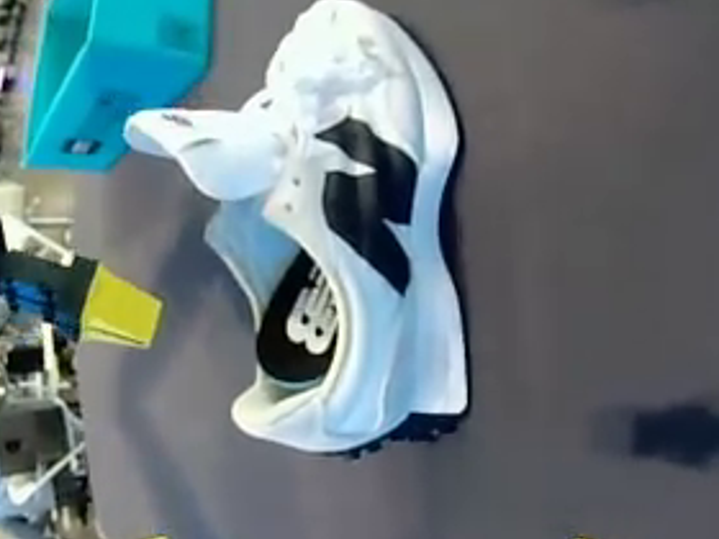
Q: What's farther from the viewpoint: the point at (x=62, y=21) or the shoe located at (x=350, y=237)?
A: point at (x=62, y=21)
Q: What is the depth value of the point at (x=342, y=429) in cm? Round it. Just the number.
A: 25
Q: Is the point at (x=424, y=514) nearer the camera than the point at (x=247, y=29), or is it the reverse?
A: point at (x=424, y=514)
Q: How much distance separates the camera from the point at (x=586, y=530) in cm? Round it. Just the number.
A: 24
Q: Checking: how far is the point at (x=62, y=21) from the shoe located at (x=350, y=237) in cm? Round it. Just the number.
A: 82
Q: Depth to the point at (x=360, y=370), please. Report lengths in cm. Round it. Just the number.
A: 25
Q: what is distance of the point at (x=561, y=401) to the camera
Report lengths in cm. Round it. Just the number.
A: 26
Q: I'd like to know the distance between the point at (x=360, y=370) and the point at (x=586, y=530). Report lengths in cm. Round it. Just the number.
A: 15
